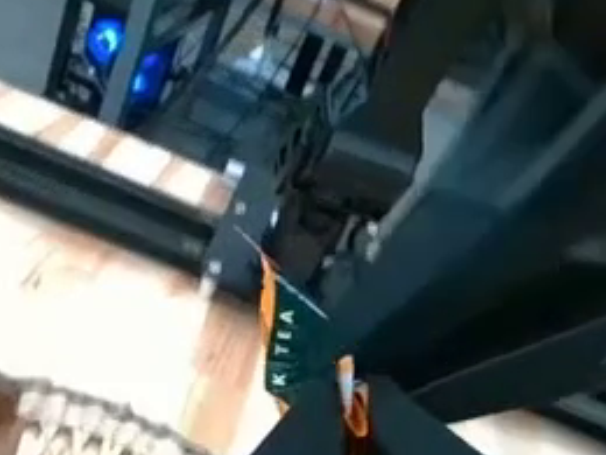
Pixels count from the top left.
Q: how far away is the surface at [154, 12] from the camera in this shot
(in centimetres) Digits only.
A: 178.1
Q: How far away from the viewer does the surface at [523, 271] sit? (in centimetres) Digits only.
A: 11.0
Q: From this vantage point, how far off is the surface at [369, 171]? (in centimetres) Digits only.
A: 48.5
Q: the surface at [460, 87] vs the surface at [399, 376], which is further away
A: surface at [460, 87]
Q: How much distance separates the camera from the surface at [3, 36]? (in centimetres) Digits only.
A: 271.5
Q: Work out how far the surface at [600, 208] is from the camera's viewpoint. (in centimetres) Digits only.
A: 10.7
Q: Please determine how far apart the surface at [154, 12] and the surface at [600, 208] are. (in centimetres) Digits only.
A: 178.6
